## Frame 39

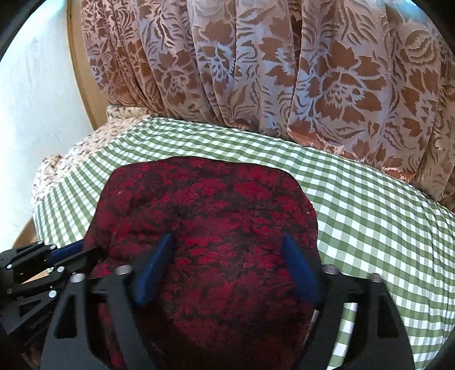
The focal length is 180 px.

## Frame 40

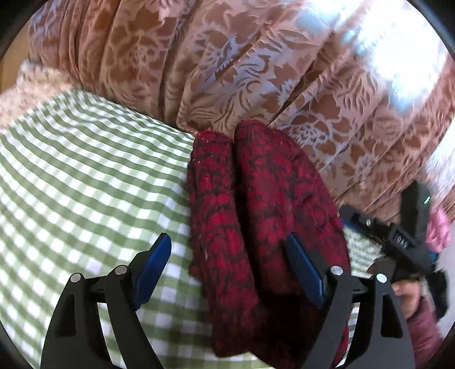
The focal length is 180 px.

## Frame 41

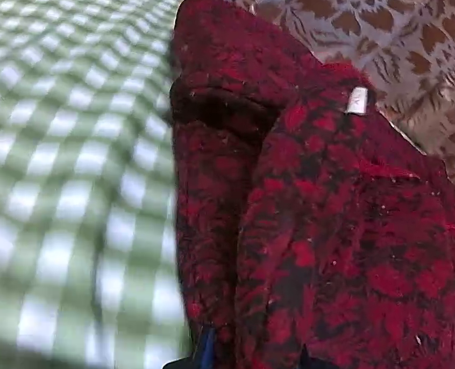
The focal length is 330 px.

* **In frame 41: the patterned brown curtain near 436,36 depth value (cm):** 46.9
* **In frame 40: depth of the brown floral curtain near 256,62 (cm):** 24.9
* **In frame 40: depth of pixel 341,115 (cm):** 30.7
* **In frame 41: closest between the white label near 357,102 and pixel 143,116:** white label near 357,102
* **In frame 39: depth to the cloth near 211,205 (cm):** 12.6
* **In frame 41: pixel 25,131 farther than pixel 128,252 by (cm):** 2.2
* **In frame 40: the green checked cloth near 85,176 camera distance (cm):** 17.4
